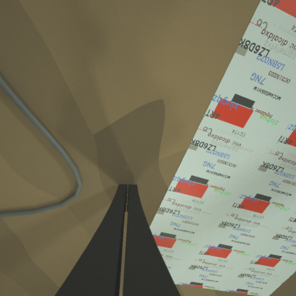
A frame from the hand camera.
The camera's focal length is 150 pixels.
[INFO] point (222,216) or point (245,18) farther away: point (222,216)
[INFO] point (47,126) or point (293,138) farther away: point (293,138)
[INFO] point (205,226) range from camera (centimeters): 15.9
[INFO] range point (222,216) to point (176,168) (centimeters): 7.7
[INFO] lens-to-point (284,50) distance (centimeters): 10.9
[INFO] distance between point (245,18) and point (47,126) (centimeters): 14.6
